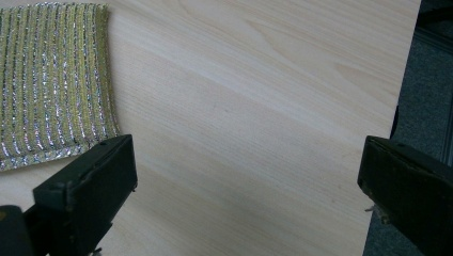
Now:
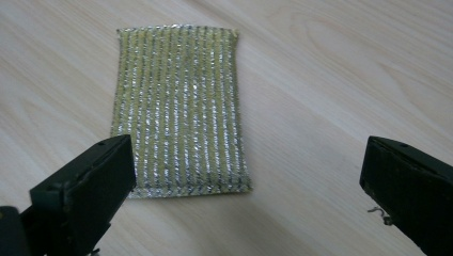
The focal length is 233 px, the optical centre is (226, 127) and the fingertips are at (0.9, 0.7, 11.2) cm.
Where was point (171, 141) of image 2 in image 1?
[29, 108]
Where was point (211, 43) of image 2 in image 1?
[72, 15]
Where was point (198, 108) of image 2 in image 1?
[59, 75]
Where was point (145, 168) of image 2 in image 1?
[2, 137]
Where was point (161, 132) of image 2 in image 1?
[19, 102]
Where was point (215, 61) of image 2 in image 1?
[77, 31]
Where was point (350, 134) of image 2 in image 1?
[220, 83]
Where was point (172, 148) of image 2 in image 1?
[31, 115]
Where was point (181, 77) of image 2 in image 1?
[39, 48]
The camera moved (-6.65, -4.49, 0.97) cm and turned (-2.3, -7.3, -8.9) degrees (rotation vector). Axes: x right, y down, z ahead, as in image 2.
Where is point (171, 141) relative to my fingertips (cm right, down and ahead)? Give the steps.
In image 1: (29, 108)
Lens distortion: small
Corrected for the turn = (29, 108) rotated by (2.3, 7.3, 8.9) degrees = (79, 75)
Shift in x = 79 − 171 = -92 px
Pixels from centre = 79 − 226 = -147 px
Depth = (focal length × move right − pixels from centre × move ahead) / shift = (233 × (-6.65) − (-147) × 0.97) / (-92) = (-1549.45 − (-142.59)) / (-92) = -1406.86 / (-92) = 15.3 cm
Right of the camera = (x − centre x) × depth / focal length = (171 − 226) × 15.3 / 233 = -3.6 cm
Down from the camera = (y − centre y) × depth / focal length = (141 − 127) × 15.3 / 233 = 0.9 cm
Offset = (right, down, depth) − fingertips = (-3.6, 0.9, 15.3) − (0.9, 0.7, 11.2) = (-4.5, 0.2, 4.1) cm
Between the fingers? no
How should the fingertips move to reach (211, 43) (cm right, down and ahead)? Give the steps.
In image 1: (72, 15)
Lens distortion: small
Corrected for the turn = (72, 15) rotated by (2.3, 7.3, 8.9) degrees = (127, -8)
Shift in x = 127 − 211 = -84 px
Pixels from centre = 127 − 226 = -99 px
Depth = (focal length × move right − pixels from centre × move ahead) / shift = (233 × (-6.65) − (-99) × 0.97) / (-84) = (-1549.45 − (-96.03)) / (-84) = -1453.42 / (-84) = 17.3 cm
Right of the camera = (x − centre x) × depth / focal length = (211 − 226) × 17.3 / 233 = -1.1 cm
Down from the camera = (y − centre y) × depth / focal length = (43 − 127) × 17.3 / 233 = -6.2 cm
Offset = (right, down, depth) − fingertips = (-1.1, -6.2, 17.3) − (0.9, 0.7, 11.2) = (-2.0, -6.9, 6.1) cm
Between the fingers? no
